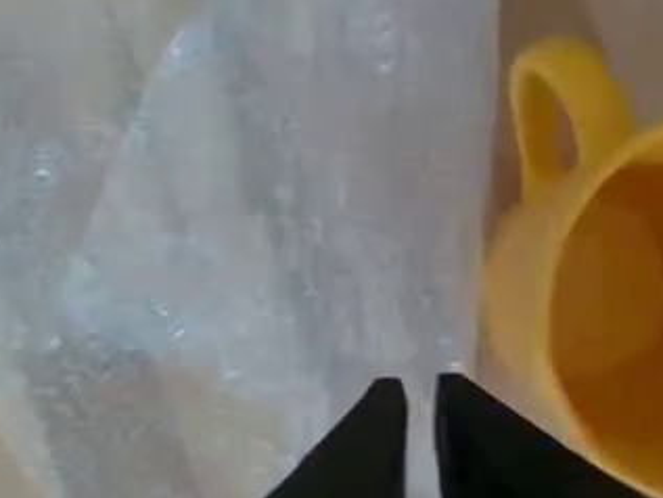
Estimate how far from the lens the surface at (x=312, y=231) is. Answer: Approximately 250 millimetres
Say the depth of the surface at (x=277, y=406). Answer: Approximately 249 millimetres
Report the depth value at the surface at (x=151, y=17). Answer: Approximately 248 millimetres
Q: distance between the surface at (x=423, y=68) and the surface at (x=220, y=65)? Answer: Approximately 73 millimetres
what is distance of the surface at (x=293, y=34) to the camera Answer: Approximately 250 millimetres
